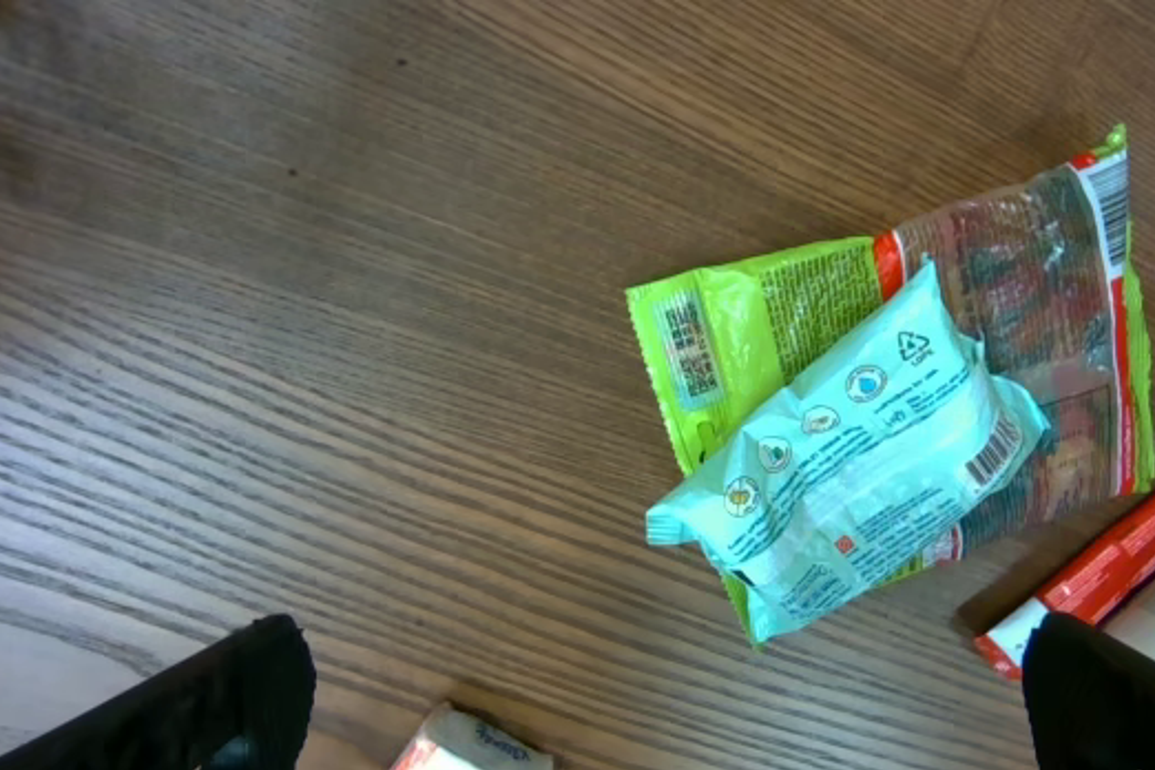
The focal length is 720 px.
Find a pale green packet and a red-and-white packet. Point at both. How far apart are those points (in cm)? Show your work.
Pale green packet: pixel (879, 445), depth ≈ 22.6 cm
Red-and-white packet: pixel (1149, 538), depth ≈ 29.0 cm
Difference in the image plane ≈ 13.6 cm
Depth difference = 29.0 - 22.6 = 6.4 cm
Distance = sqrt(difference in the image plane^2 + depth difference^2) = sqrt(13.6^2 + 6.4^2) = 15.0 cm
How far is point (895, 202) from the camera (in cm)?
24.6
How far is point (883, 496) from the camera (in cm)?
23.4
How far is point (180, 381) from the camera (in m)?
0.222
